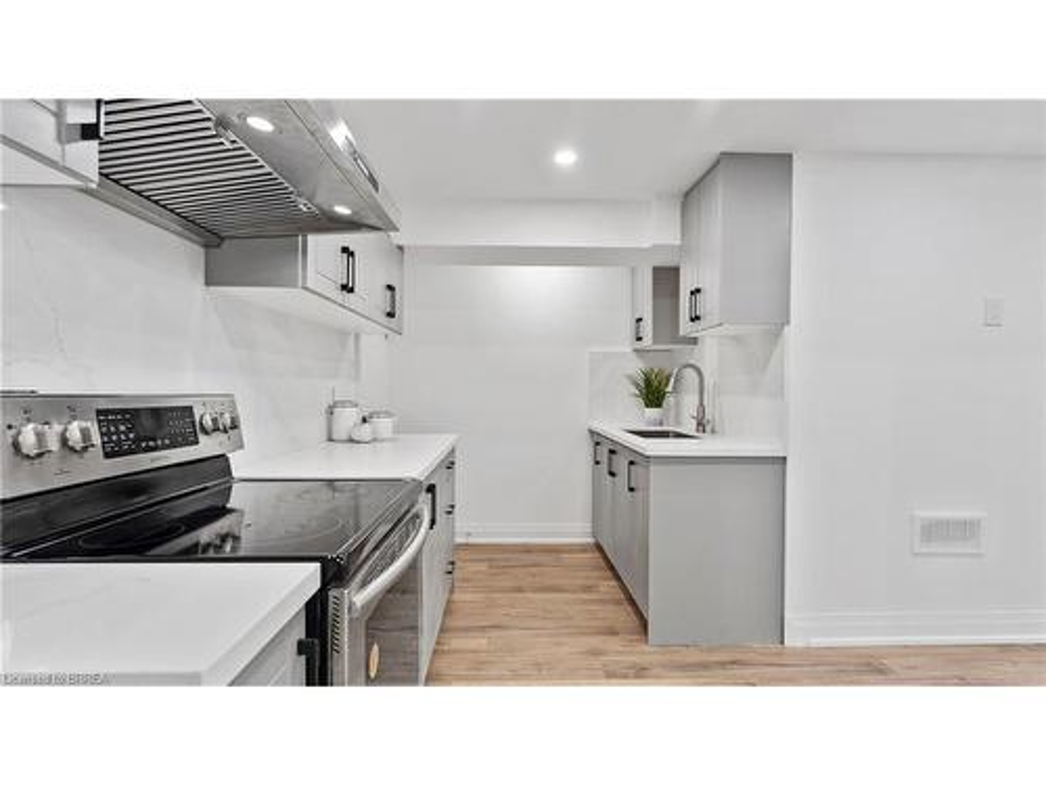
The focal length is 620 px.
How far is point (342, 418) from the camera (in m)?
3.033
